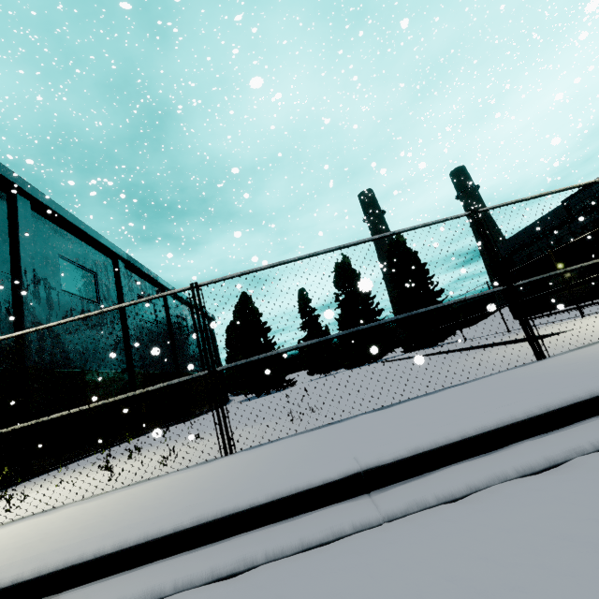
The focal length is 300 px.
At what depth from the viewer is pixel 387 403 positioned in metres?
5.25

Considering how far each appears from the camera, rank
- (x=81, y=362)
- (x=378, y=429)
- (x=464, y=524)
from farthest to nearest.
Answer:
1. (x=81, y=362)
2. (x=378, y=429)
3. (x=464, y=524)

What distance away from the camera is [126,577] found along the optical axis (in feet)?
7.43

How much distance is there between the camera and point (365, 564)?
178 centimetres

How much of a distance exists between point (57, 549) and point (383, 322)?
4.85m

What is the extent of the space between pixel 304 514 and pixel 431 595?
4.08 feet

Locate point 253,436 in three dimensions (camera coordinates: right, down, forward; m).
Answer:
(-0.93, 2.76, 6.02)

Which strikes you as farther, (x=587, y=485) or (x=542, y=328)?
(x=542, y=328)

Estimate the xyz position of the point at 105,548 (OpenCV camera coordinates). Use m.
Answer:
(-1.58, 2.03, 2.43)

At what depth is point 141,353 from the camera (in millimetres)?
27406

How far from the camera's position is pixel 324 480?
8.41 ft

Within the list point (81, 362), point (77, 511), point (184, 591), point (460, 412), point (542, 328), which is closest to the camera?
point (184, 591)

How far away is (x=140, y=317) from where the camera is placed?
29406mm

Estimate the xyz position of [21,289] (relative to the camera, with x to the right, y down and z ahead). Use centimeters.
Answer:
(-1449, -51, 1564)

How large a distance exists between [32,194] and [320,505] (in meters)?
23.2

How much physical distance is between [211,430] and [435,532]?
11235 millimetres

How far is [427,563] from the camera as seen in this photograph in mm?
1656

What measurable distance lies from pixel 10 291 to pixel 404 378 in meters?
19.5

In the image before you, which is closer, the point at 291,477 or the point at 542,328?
the point at 291,477

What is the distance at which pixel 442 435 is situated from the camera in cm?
273

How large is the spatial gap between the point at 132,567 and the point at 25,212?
21987 mm

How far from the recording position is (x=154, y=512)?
3049 millimetres

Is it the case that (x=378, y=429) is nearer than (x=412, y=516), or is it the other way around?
(x=412, y=516)
